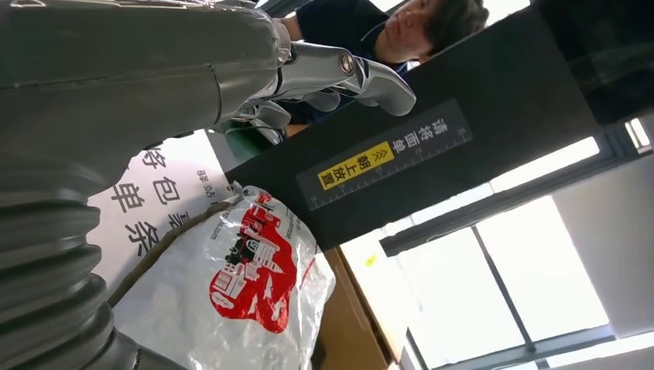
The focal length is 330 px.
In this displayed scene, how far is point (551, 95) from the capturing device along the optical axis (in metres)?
0.318

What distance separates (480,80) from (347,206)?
194mm

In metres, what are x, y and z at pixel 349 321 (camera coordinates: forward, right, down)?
(0.451, 0.030, 0.188)

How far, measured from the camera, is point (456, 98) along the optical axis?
343 mm

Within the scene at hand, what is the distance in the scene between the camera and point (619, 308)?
2.797 m

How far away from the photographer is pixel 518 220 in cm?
293.9

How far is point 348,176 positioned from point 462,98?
0.147 m

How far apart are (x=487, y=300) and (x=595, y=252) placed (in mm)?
989

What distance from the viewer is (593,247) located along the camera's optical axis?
278.9cm

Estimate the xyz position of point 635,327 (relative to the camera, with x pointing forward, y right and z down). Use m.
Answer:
(2.786, 2.593, 1.228)

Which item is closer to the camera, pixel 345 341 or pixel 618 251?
pixel 345 341

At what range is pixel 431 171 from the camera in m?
0.359

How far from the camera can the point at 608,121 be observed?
0.307m

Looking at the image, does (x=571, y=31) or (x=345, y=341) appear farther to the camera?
(x=345, y=341)

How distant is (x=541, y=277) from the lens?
295.5 cm

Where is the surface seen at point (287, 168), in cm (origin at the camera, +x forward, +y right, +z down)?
(40.7, -4.9, -1.7)

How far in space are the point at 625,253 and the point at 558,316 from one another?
0.770 m

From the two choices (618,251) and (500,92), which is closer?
(500,92)

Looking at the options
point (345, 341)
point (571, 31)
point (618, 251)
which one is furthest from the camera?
point (618, 251)

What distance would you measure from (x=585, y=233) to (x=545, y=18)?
3.227 m

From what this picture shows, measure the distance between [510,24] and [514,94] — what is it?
6.8 cm

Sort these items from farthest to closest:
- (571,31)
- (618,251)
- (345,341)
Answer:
(618,251) → (345,341) → (571,31)

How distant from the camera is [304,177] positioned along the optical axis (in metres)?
0.401
